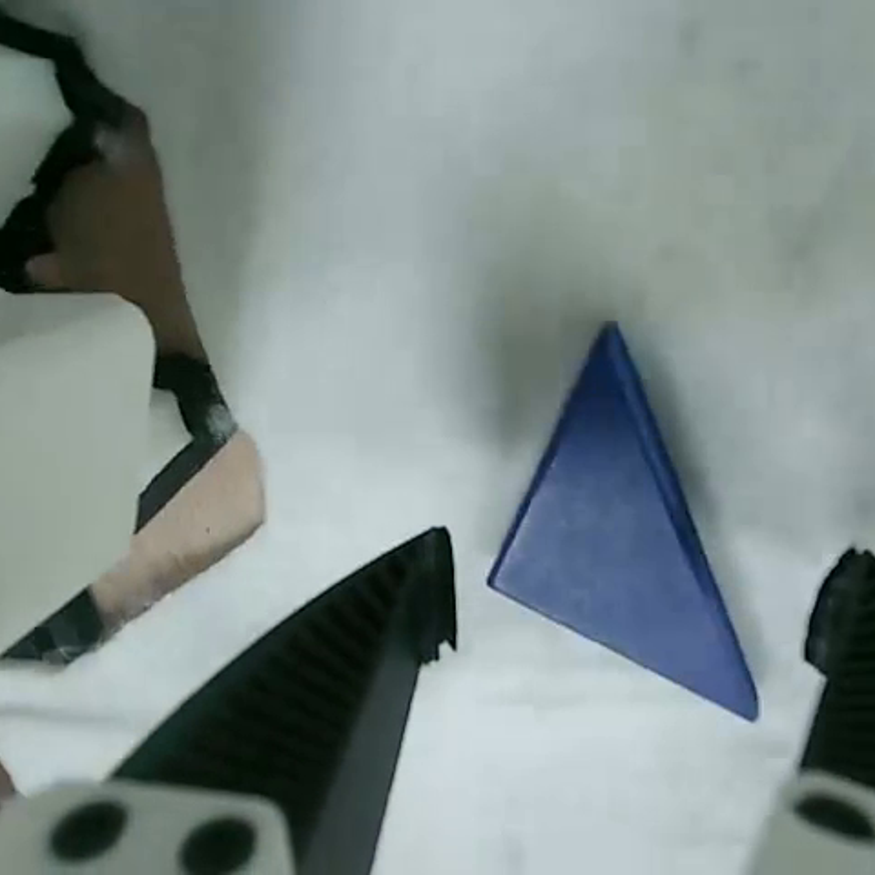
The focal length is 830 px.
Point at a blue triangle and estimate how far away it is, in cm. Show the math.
Position in the image: (604, 556)
Edge pixels: (497, 590), (690, 518)
Apparent size = sqrt((690 - 497)^2 + (590 - 518)^2) = 206 px
Physical size: about 3.9 cm
Depth = focal length * physical size / apparent size = 830 * 3.9 / 206 = 15.7 cm
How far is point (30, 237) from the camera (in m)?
0.14
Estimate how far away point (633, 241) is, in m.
0.13
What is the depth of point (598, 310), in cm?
13.5
